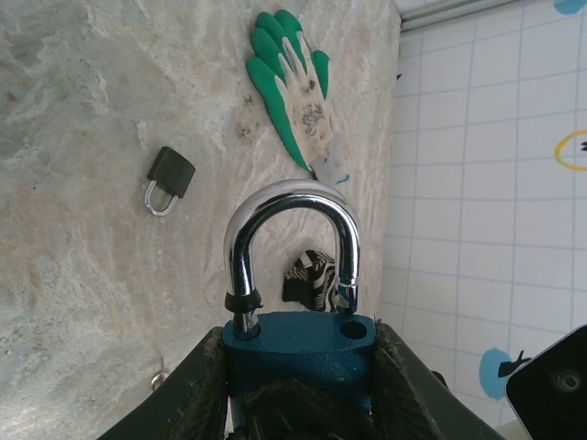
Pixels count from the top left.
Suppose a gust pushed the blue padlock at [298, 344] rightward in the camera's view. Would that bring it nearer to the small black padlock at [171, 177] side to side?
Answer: no
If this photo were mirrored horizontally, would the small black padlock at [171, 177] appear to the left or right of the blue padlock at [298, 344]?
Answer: right
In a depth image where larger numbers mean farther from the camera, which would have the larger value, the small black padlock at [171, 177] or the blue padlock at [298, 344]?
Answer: the small black padlock
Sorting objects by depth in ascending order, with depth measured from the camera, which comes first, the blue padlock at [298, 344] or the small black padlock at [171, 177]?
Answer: the blue padlock
